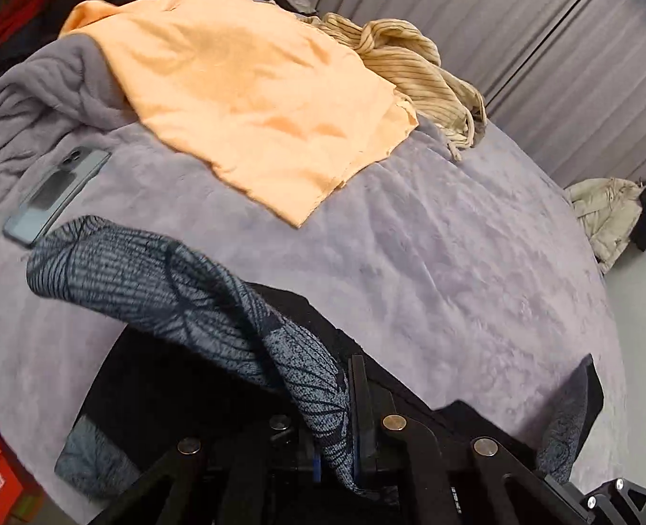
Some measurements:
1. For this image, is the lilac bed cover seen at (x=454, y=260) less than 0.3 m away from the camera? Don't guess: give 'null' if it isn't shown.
No.
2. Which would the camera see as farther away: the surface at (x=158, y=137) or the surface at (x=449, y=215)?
The surface at (x=449, y=215) is more distant.
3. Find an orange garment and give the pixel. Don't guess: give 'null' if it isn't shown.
(x=260, y=93)
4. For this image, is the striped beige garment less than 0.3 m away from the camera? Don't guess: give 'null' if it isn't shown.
No.
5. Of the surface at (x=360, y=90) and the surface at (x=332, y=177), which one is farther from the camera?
The surface at (x=360, y=90), it's more distant.
